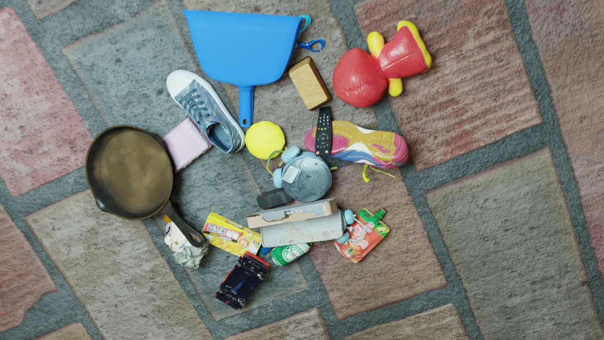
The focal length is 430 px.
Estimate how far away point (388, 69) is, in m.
0.880
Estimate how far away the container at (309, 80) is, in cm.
96.5
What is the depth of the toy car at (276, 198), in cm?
106.9
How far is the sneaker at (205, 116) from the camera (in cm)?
99.5
